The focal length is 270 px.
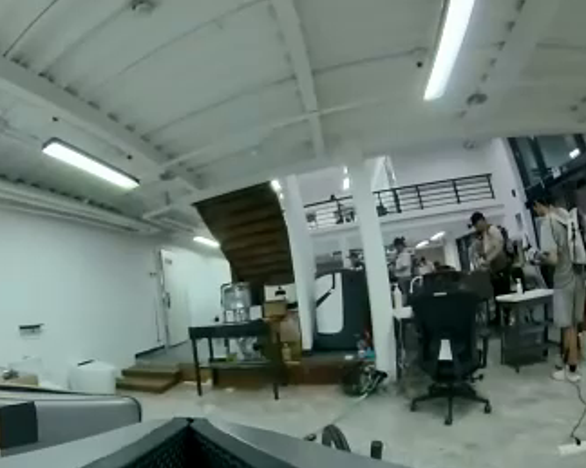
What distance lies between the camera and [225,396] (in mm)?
2577

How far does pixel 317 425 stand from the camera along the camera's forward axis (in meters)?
1.910

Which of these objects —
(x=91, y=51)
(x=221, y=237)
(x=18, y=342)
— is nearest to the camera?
(x=91, y=51)

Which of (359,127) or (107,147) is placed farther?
(359,127)

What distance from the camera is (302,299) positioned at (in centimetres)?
342.1

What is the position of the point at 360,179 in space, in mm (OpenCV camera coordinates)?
(772, -611, 3263)

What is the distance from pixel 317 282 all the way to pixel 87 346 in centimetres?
309.2

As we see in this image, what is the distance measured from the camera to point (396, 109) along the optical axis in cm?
296.2

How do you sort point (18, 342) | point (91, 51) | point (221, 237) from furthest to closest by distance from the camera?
point (221, 237) > point (18, 342) > point (91, 51)

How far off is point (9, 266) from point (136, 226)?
1.902m

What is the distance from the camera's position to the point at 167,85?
1900mm

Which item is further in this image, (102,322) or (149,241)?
(149,241)

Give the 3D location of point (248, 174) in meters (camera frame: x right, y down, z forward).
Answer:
(-0.564, -0.806, 3.681)

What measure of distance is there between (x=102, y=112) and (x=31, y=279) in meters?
1.999

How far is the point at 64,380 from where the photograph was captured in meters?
2.062

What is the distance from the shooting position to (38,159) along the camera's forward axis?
1.962m

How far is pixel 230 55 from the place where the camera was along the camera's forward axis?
6.029ft

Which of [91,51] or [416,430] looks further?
[416,430]

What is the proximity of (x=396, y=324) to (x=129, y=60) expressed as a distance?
3.286 metres

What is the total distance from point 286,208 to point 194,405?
106.78 inches

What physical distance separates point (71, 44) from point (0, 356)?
2.830m

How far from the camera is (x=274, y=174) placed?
342.4 centimetres

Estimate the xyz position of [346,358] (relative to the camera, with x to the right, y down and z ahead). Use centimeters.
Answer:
(64.7, 134.2, 294.0)
